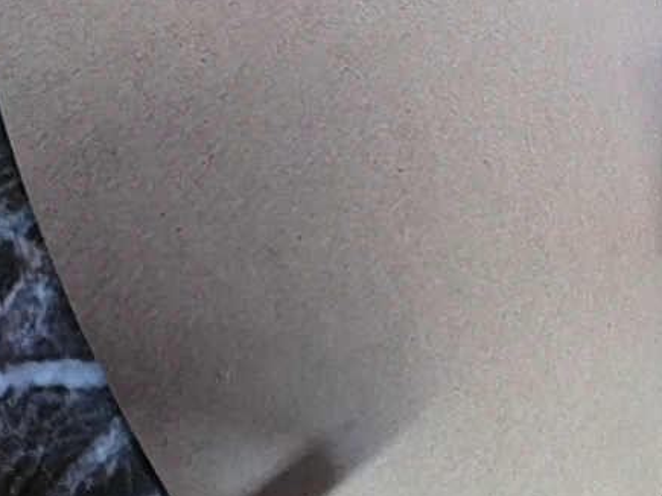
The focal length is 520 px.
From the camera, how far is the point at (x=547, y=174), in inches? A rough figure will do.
6 inches
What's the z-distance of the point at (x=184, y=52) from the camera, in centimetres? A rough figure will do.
9 centimetres
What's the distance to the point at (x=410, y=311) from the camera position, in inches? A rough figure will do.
5 inches
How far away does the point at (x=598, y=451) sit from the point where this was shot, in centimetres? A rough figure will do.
17 centimetres
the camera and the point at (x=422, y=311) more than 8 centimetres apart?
yes
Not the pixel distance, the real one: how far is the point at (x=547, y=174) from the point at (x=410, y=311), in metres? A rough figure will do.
0.07 metres
